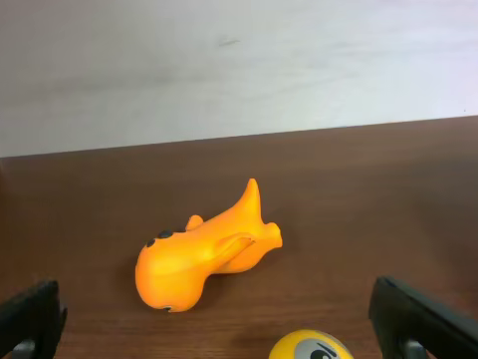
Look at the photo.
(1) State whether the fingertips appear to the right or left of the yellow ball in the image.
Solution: left
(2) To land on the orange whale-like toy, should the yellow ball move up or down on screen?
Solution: up
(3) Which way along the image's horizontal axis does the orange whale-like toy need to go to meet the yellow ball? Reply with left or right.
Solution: right
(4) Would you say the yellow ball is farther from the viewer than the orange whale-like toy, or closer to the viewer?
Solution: closer
